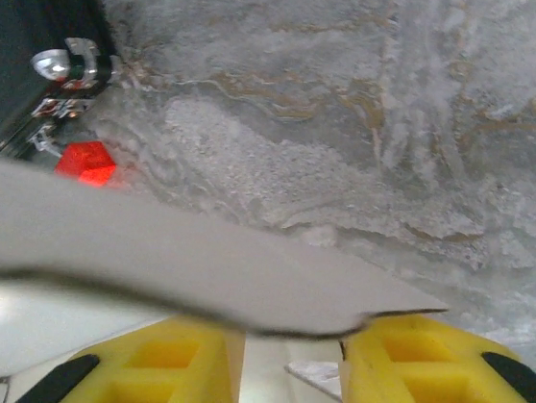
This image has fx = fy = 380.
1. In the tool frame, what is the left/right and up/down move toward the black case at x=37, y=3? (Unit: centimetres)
In the gripper's frame, pointing the fingers straight at the black case at x=37, y=3 calls for a shift of 16.8 cm to the left and 6.8 cm up.
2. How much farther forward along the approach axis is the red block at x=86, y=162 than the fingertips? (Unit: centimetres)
The red block at x=86, y=162 is 21.2 cm ahead.
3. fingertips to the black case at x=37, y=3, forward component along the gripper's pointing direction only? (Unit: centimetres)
About 20.7 cm, forward only.
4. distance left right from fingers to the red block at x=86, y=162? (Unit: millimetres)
For the red block at x=86, y=162: 163 mm to the left.
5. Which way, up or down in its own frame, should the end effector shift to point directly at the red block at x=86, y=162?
In the tool frame, pointing straight at the red block at x=86, y=162 requires the gripper to move down.
